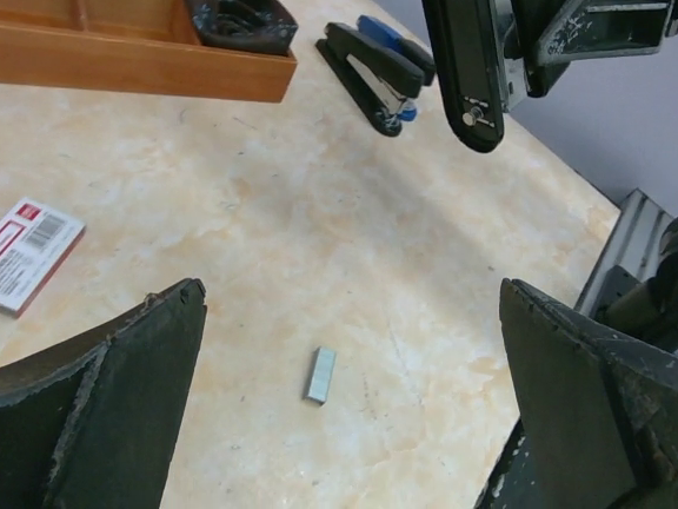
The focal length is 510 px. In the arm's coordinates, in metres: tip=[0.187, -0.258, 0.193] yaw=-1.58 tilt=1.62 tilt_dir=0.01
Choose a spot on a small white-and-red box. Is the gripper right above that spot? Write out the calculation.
Small white-and-red box: pixel (11, 262)
Where the gripper would land: (221, 477)
Error right in the picture ~ -0.139 m
Error up in the picture ~ 0.091 m
Picture right, in the arm's axes = (cos(yaw), sin(yaw)) = (cos(-1.58), sin(-1.58)) = (-0.009, -1.000)
Picture up, in the arm's axes = (-sin(yaw), cos(yaw)) = (1.000, -0.009)
Move = error right * picture right + error up * picture up = -0.139 * (-0.009, -1.000) + 0.091 * (1.000, -0.009) = (0.092, 0.138) m
Goal = tip + move = (0.187, -0.258) + (0.092, 0.138) = (0.279, -0.120) m
Distance to move = sqrt(0.092**2 + 0.138**2) = 0.166 m
Lined up (within 0.02 m)? 0.166 >= 0.02, so no
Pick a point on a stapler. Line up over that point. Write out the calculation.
Stapler: pixel (381, 66)
Where the gripper would land: (221, 477)
Error right in the picture ~ 0.084 m
Error up in the picture ~ 0.389 m
Picture right, in the arm's axes = (cos(yaw), sin(yaw)) = (cos(-1.58), sin(-1.58)) = (-0.009, -1.000)
Picture up, in the arm's axes = (-sin(yaw), cos(yaw)) = (1.000, -0.009)
Move = error right * picture right + error up * picture up = 0.084 * (-0.009, -1.000) + 0.389 * (1.000, -0.009) = (0.388, -0.088) m
Goal = tip + move = (0.187, -0.258) + (0.388, -0.088) = (0.575, -0.346) m
Distance to move = sqrt(0.388**2 + (-0.088)**2) = 0.398 m
Lined up to begin with (within 0.02 m)? 0.398 >= 0.02, so no
